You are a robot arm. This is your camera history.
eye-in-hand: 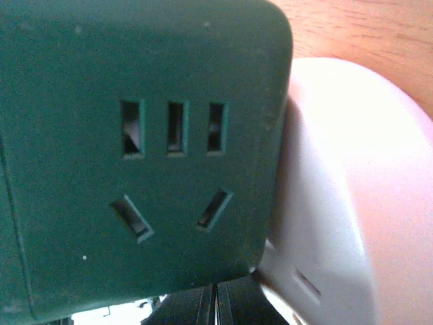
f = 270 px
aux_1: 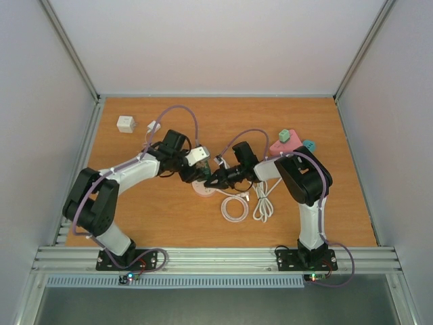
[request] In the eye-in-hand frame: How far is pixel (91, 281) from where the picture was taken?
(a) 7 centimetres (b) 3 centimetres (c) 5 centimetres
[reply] (c)
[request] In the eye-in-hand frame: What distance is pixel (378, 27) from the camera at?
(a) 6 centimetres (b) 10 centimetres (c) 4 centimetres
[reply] (a)
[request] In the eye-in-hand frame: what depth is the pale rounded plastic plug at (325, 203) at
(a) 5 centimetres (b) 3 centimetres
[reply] (a)
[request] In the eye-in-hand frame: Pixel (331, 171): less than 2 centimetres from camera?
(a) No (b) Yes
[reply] (a)
